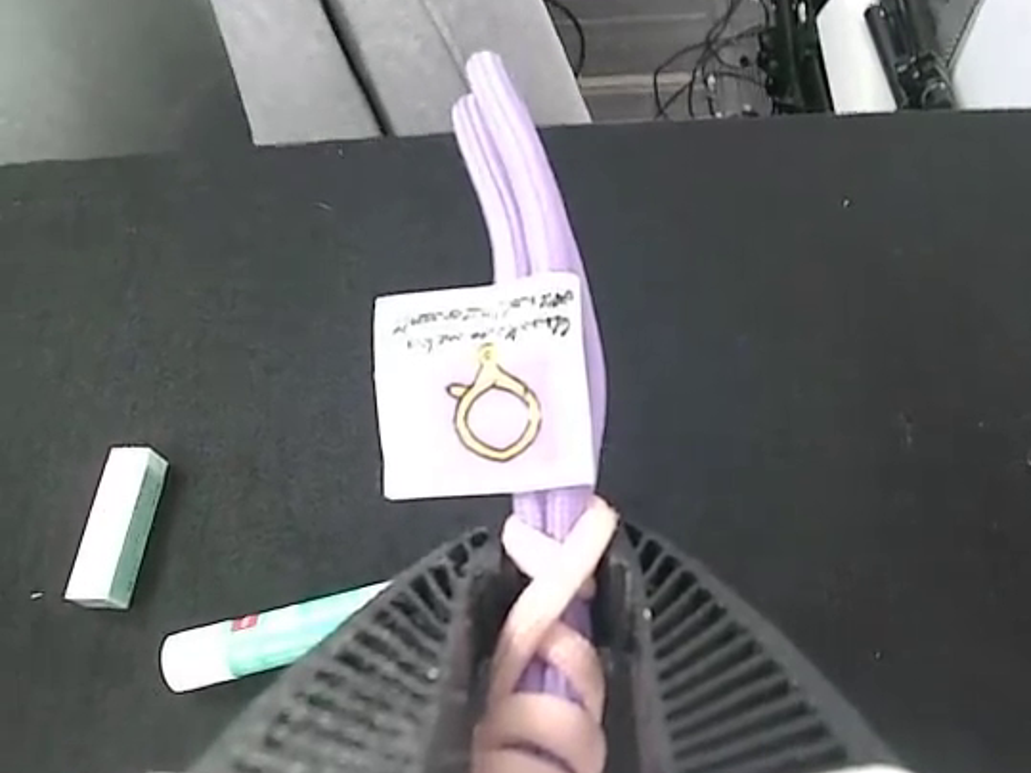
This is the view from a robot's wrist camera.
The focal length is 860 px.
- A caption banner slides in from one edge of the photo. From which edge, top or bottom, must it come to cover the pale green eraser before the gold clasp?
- bottom
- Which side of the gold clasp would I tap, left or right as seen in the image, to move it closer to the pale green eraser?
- right
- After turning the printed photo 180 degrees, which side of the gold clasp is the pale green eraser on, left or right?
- right
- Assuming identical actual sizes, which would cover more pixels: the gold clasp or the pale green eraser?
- the gold clasp
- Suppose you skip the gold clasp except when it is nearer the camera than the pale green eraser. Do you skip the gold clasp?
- no
